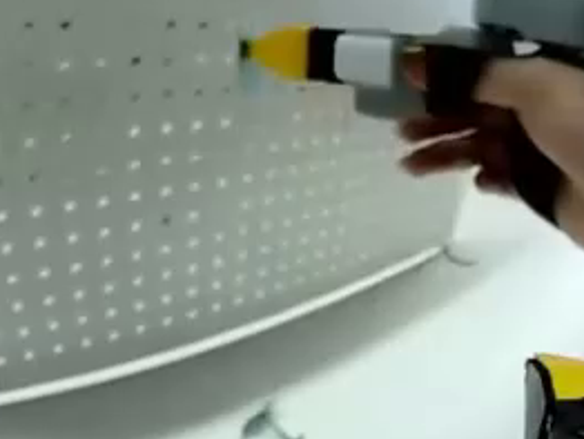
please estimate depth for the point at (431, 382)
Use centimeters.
44.4 cm
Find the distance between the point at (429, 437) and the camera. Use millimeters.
378 mm
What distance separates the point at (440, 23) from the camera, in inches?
19.6 in
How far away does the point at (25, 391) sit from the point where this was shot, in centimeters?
35.1 cm
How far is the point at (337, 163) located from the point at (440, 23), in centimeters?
21.3 cm
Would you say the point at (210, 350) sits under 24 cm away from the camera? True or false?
false
